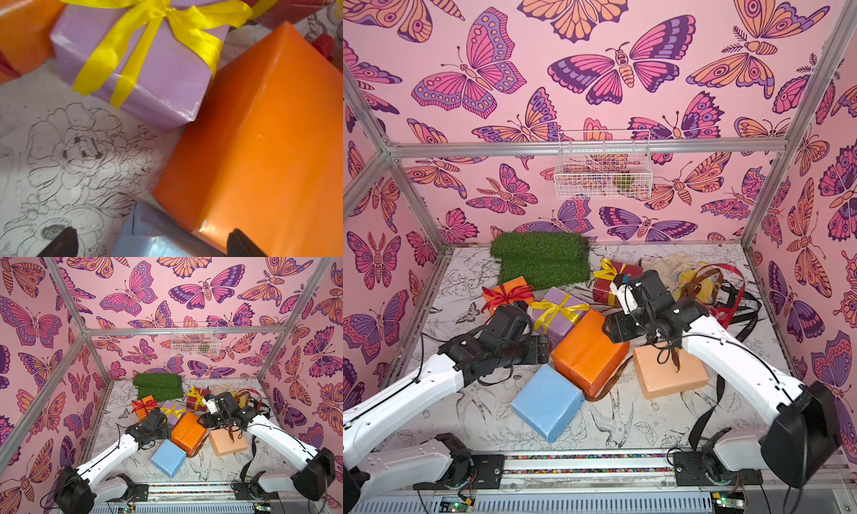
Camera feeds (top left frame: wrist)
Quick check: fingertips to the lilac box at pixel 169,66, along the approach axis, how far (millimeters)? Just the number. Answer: 103
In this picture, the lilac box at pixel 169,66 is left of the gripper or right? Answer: right
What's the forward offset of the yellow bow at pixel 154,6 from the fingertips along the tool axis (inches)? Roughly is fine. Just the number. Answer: 4
